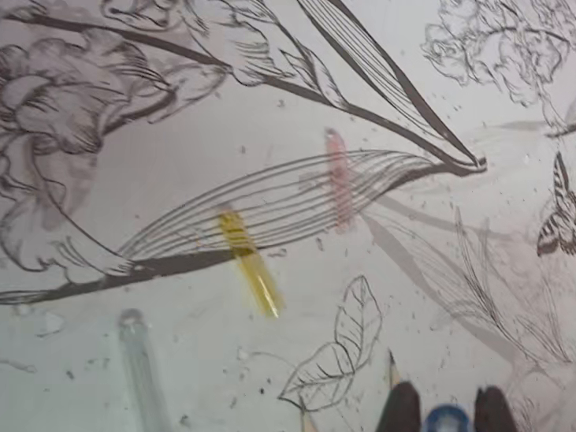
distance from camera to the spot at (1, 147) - 22.0 cm
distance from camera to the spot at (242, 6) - 27.0 cm
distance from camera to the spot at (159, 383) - 23.8 cm
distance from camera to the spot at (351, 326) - 28.4 cm
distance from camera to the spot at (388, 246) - 30.1 cm
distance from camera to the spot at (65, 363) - 22.4 cm
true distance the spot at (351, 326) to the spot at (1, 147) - 16.2 cm
